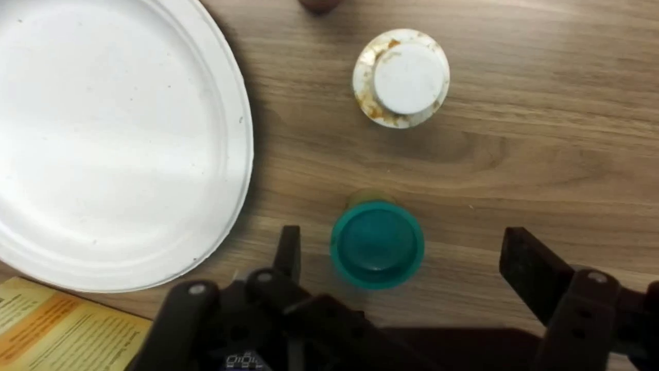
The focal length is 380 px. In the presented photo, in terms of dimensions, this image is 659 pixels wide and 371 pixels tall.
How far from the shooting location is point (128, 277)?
0.844 ft

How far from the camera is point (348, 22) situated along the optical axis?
22.7 centimetres

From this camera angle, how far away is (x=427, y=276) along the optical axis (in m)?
0.27

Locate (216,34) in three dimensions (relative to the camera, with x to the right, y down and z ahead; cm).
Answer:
(-6.4, -8.5, 21.1)

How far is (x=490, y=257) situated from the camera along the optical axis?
0.26 m

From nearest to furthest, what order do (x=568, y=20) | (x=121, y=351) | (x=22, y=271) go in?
(x=568, y=20) → (x=121, y=351) → (x=22, y=271)

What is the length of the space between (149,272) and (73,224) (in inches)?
2.61

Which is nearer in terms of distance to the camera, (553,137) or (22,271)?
(553,137)

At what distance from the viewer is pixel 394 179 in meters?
0.25

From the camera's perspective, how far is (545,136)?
23.9 centimetres

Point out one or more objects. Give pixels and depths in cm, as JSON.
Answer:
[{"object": "white plate", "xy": [129, 154], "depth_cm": 25.1}, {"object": "teal-lidded Play-Doh tub", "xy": [378, 245], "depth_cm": 20.5}, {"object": "white screw-capped bottle", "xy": [409, 77], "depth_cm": 14.1}]

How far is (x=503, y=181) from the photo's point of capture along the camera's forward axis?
0.25m

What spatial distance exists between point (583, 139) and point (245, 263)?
0.24 meters

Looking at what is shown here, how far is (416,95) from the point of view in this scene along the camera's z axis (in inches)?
5.64

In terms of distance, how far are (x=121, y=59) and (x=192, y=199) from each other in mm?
97

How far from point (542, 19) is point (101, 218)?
1.021ft

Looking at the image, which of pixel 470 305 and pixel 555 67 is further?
pixel 470 305

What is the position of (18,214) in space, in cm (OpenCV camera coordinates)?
(-21.6, 1.8, 26.1)
